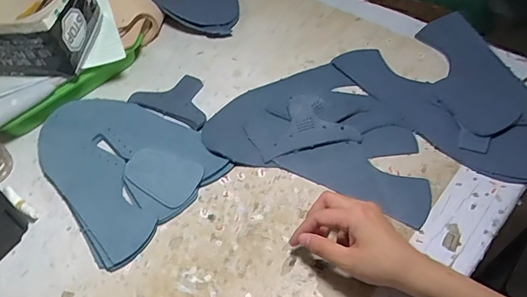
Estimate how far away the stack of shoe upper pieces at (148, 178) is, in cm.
56.8
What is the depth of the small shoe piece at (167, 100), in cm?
63.5
